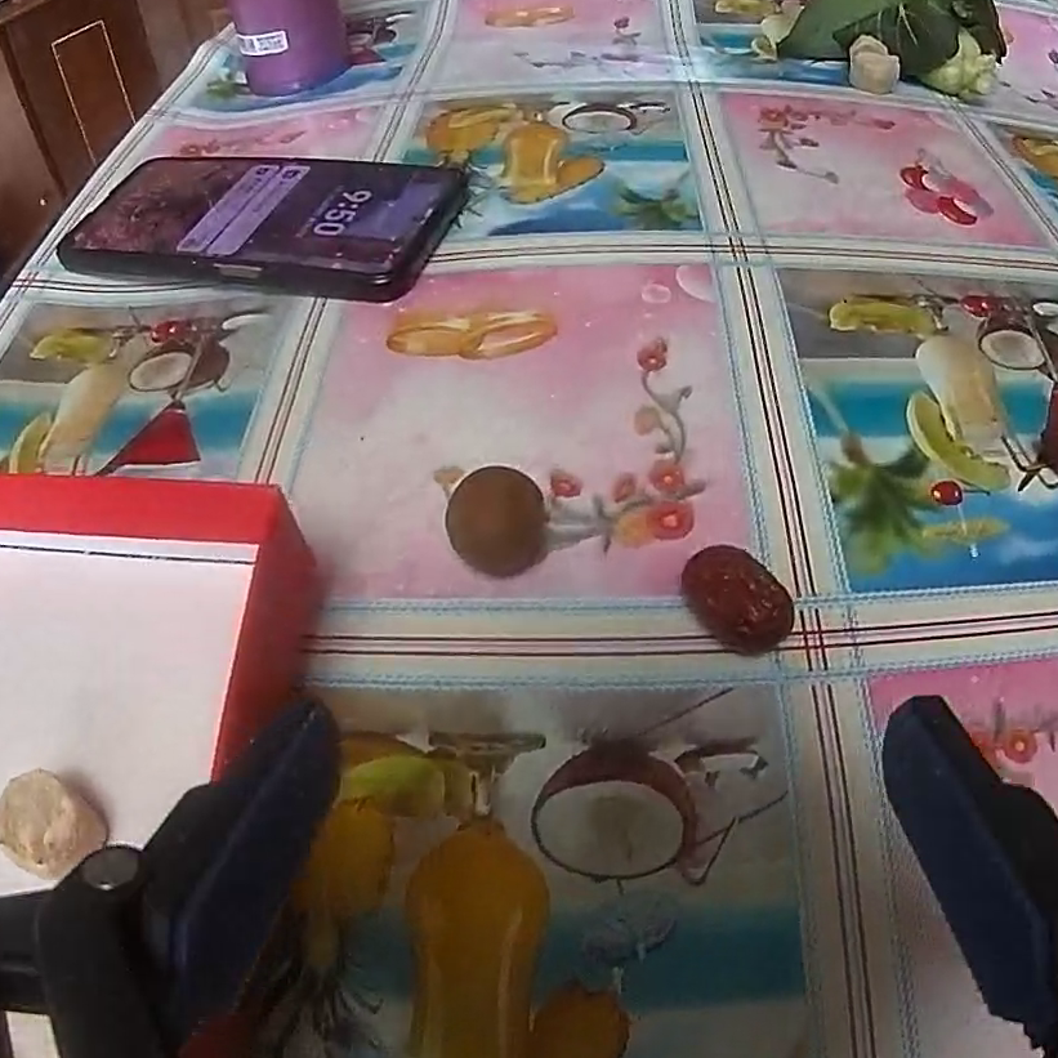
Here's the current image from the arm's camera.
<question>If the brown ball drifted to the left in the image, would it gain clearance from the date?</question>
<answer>yes</answer>
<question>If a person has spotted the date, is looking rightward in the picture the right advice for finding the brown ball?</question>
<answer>no</answer>
